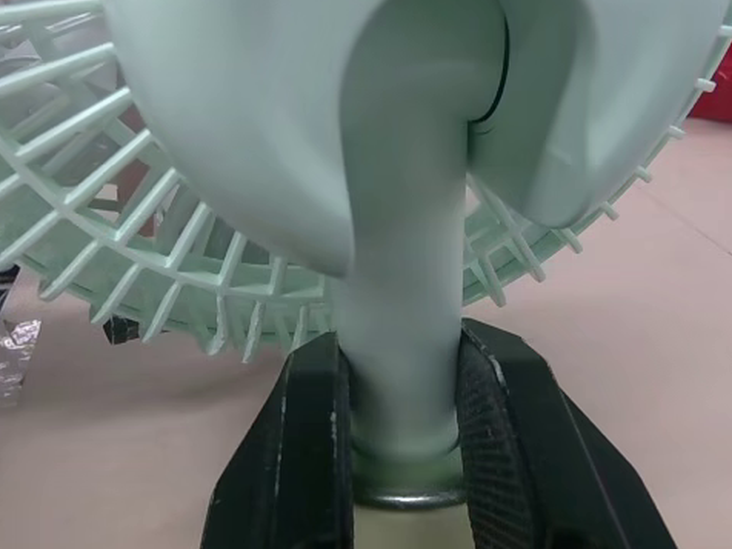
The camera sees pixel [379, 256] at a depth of 7.1 cm.
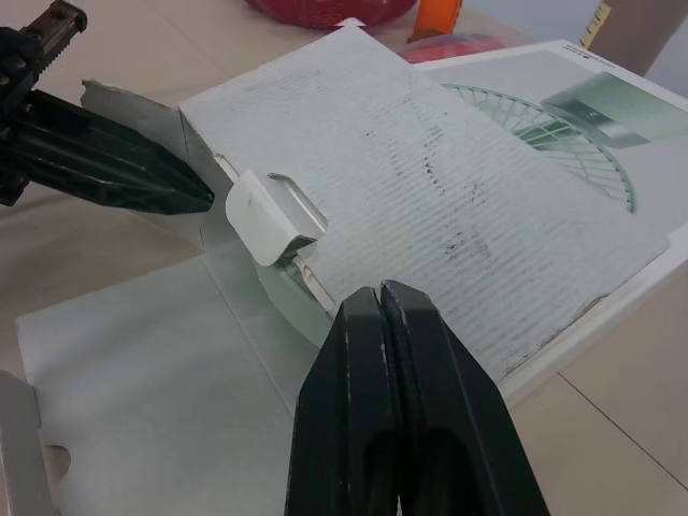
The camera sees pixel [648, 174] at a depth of 16.9 cm.
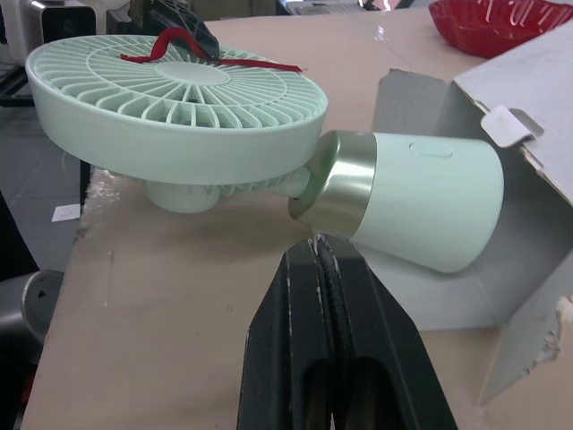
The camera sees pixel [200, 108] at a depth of 14.3 cm.
